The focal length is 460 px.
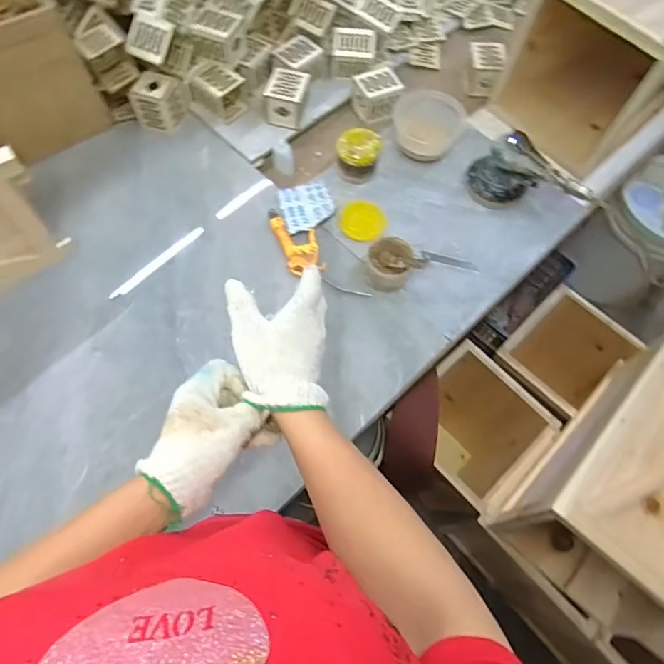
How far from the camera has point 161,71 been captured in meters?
0.864

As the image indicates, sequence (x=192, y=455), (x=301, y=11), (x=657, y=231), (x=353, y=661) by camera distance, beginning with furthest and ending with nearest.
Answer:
(x=657, y=231) > (x=301, y=11) > (x=192, y=455) > (x=353, y=661)

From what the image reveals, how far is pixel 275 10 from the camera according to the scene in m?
0.925

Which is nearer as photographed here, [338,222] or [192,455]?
[192,455]

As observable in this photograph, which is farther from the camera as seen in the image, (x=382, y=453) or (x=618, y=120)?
(x=382, y=453)

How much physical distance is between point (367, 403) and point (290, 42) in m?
0.723

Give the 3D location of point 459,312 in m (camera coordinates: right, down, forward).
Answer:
(0.208, -0.032, 0.754)

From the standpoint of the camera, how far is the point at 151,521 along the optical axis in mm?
352

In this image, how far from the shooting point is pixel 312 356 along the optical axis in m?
0.446

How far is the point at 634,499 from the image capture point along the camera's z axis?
65.1cm

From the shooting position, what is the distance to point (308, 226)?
814 millimetres

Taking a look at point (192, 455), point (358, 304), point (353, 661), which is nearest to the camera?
point (353, 661)

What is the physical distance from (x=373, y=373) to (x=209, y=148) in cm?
54.3

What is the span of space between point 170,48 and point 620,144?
0.851 metres

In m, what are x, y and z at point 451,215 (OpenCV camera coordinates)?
(0.219, -0.214, 0.850)

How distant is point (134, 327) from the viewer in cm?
72.6

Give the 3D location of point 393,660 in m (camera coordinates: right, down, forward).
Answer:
(0.026, 0.139, 0.196)

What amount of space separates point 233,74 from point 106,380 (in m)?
0.608

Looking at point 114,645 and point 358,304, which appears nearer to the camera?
point 114,645

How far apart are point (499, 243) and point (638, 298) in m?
0.831

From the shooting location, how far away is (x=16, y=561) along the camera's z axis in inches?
12.24

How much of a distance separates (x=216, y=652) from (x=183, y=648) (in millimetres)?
15

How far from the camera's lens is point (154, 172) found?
33.34 inches
